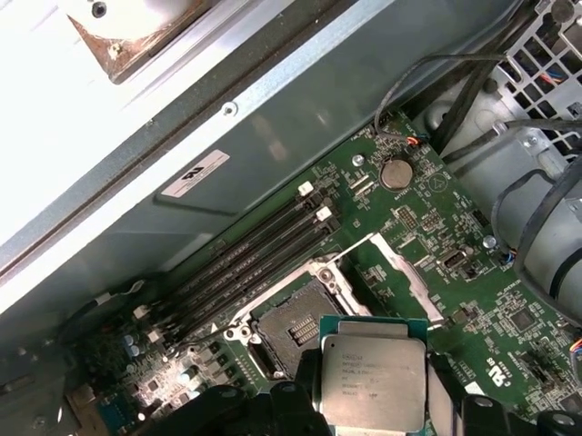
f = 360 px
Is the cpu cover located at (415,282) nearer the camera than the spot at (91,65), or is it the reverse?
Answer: the cpu cover located at (415,282)
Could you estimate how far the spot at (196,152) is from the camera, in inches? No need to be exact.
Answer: 4 in
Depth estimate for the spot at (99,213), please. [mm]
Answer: 113 mm
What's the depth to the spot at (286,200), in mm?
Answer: 251 mm
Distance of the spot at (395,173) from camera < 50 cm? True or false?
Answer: true
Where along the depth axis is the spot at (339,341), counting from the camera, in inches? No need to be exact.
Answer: 6 in
